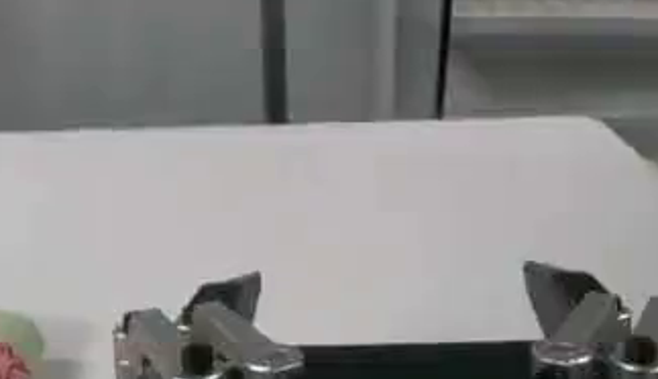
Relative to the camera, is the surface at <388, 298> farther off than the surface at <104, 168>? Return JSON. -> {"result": false}
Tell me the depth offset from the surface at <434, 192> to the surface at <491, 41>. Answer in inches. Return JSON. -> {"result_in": 42.1}
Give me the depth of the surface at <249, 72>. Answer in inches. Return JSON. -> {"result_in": 74.4}
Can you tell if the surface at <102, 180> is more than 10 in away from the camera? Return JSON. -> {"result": true}
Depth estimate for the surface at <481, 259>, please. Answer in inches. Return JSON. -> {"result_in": 17.6}
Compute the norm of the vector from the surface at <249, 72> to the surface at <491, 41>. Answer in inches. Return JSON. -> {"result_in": 26.9}
